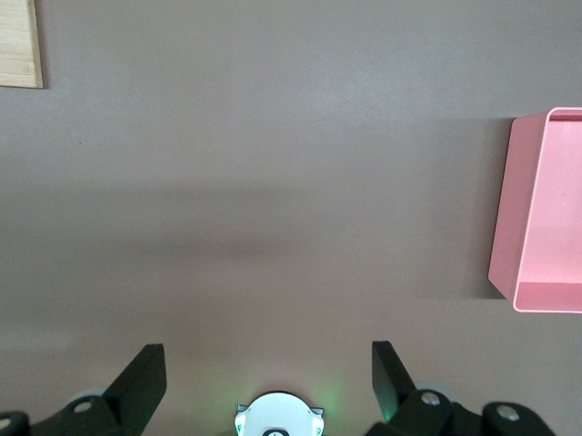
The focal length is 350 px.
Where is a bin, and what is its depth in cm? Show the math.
Position in the image: (509, 208)
Edges: (535, 114), (535, 312)
Size in the image = 312 - 114 = 198 px
Physical size: about 31.3 cm
Distance from the camera = focal length * physical size / size in the image = 350 * 31.3 / 198 = 55.3 cm
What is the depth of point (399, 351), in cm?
70.4
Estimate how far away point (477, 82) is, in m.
0.579
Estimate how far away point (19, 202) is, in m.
0.653
